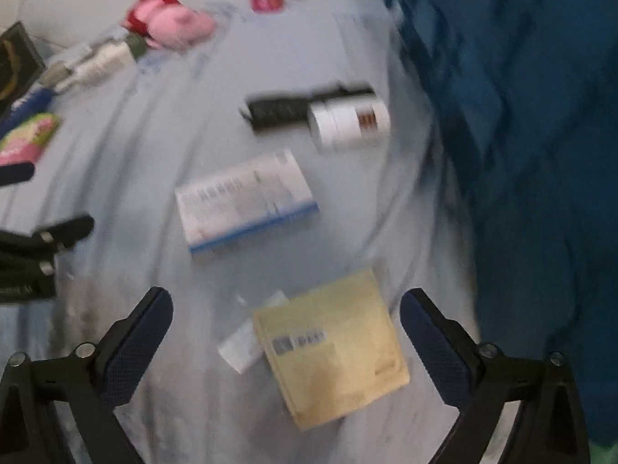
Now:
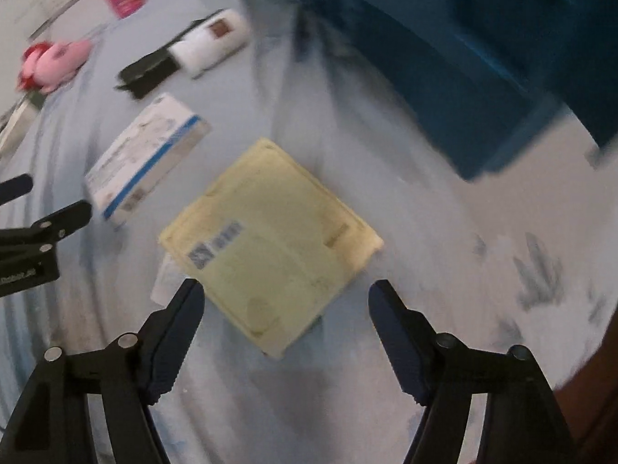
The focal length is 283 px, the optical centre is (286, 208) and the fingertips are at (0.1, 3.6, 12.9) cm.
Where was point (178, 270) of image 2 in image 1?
[254, 343]
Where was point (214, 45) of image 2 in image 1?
[355, 134]
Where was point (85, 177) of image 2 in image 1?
[178, 192]
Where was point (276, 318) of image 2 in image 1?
[315, 407]
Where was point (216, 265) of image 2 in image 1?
[291, 356]
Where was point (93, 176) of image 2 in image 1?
[188, 200]
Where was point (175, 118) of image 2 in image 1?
[293, 192]
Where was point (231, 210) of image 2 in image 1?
[321, 320]
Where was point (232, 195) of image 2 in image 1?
[326, 308]
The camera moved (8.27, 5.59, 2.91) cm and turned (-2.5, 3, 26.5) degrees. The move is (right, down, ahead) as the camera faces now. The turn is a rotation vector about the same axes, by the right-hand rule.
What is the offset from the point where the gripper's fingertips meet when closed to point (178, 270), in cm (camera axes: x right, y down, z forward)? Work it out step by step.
Same point in image 1: (254, 343)
Lens distortion: too large to triangulate
Depth by eye: about 17.6 cm
Right of the camera: about -7.2 cm
Down from the camera: about 4.2 cm
From the fingertips = (right, down, depth) - fingertips = (-7.2, 4.2, 17.6) - (0.1, 3.6, 12.9) = (-7.3, 0.6, 4.7) cm
Between the fingers? no
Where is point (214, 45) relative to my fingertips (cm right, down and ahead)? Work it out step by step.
Same point in image 1: (355, 134)
Lens distortion: too large to triangulate
Depth by eye: about 24.1 cm
Right of the camera: about -7.1 cm
Down from the camera: about -16.2 cm
From the fingertips = (right, down, depth) - fingertips = (-7.1, -16.2, 24.1) - (0.1, 3.6, 12.9) = (-7.2, -19.8, 11.2) cm
Between the fingers? no
